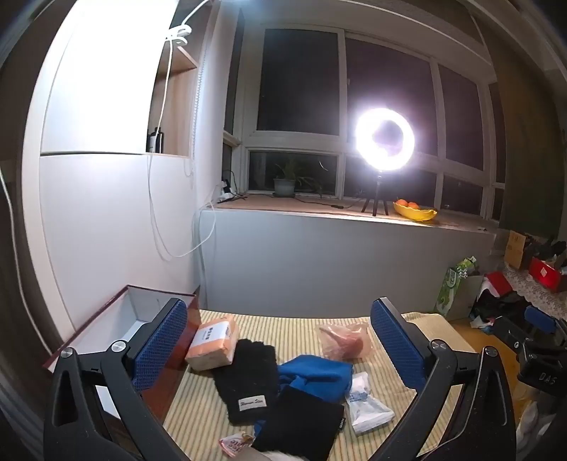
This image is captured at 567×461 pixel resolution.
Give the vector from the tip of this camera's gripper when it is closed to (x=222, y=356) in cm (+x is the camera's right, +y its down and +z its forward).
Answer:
(-9.4, 16.6, 18.6)

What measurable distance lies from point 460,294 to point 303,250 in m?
0.784

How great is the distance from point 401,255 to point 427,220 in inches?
8.97

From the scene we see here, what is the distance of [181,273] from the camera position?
0.706m

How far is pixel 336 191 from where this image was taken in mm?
1485

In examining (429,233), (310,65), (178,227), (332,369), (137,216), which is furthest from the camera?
(310,65)

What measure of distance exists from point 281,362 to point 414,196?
162.6 cm

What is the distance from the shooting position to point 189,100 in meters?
0.661

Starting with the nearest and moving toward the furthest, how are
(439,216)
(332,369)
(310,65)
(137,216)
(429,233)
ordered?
(332,369) < (137,216) < (429,233) < (439,216) < (310,65)

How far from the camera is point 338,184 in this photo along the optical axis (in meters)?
1.466

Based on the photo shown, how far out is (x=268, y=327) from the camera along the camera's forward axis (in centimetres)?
47.8

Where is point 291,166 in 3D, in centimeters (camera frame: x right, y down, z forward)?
(8.2, -44.9, 135.6)

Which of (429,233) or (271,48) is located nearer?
(429,233)

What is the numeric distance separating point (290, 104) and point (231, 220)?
104.5 centimetres

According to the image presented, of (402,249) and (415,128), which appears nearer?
(402,249)

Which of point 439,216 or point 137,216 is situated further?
point 439,216

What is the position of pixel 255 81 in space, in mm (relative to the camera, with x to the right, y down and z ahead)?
(-167, -1106, 1273)

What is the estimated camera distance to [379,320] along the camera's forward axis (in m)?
0.099

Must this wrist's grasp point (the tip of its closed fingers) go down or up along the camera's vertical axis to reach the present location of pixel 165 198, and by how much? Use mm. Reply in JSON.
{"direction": "up", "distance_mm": 143}

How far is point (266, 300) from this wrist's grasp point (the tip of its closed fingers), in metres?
0.791

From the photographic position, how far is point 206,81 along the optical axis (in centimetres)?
67.9

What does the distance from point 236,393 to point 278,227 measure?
1.965 ft

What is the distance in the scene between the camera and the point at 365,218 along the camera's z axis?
79.2cm

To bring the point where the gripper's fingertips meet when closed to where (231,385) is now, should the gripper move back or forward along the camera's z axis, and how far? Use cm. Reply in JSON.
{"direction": "forward", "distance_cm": 15.9}

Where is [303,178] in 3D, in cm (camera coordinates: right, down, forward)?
(15.9, -37.7, 138.7)

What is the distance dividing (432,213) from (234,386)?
972 mm

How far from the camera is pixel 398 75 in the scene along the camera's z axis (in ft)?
3.939
